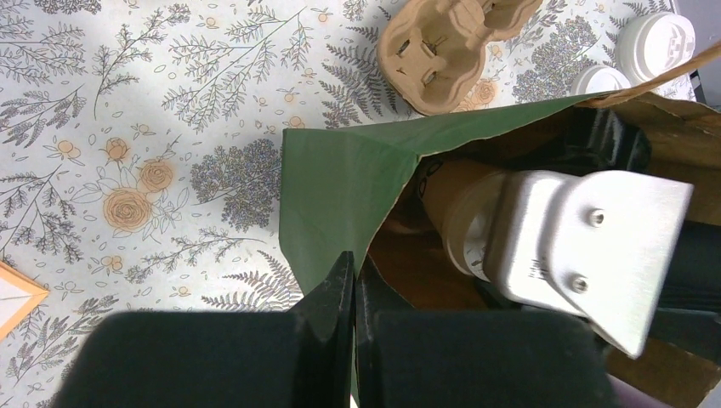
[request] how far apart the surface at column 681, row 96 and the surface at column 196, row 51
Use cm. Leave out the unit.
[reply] 66.9
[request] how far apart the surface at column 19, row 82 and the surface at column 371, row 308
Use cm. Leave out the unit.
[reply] 38.1
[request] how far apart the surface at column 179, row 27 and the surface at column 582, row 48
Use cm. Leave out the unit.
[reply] 48.1
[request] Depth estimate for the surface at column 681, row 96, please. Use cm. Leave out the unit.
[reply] 54.5
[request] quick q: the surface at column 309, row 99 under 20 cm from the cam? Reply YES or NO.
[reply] NO
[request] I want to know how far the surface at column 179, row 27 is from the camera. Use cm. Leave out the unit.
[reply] 33.1
